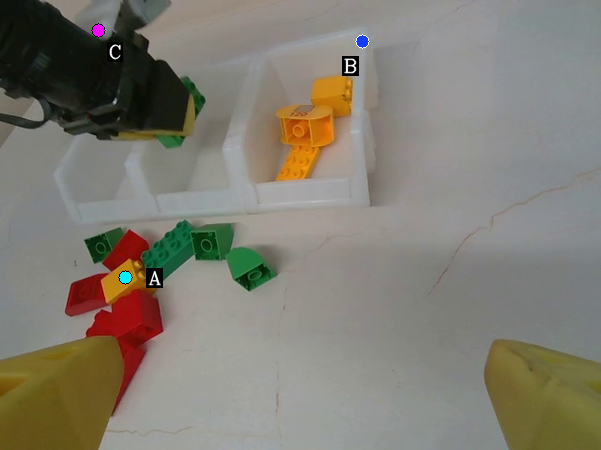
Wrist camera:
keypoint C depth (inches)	10.6
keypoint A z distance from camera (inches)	14.6
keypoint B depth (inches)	13.9
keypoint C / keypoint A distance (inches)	8.7
